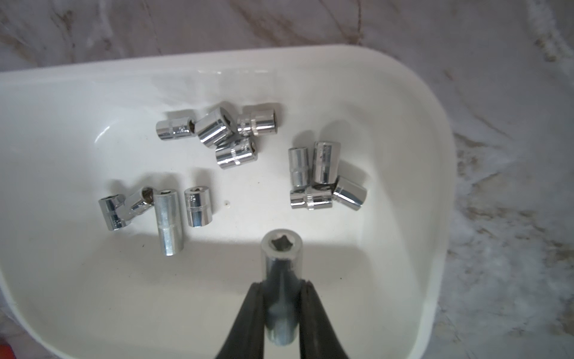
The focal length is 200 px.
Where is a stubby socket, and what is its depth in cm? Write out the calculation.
Location: (258, 122)
Opposite edges: (237, 125), (276, 121)
Span in pixels = sqrt((276 - 237)**2 + (125 - 121)**2) = 39 px
True span ~ 2.6 cm
Depth = focal length * true span / span in pixels = 200 * 2.6 / 39 = 13.3 cm
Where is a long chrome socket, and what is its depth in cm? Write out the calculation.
Location: (282, 243)
Opposite edges: (262, 287), (300, 287)
Span in pixels = 300 - 262 = 38 px
True span ~ 1.6 cm
Depth = focal length * true span / span in pixels = 200 * 1.6 / 38 = 8.4 cm
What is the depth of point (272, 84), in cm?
12.6
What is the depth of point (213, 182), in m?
0.161
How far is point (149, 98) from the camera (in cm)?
14.3
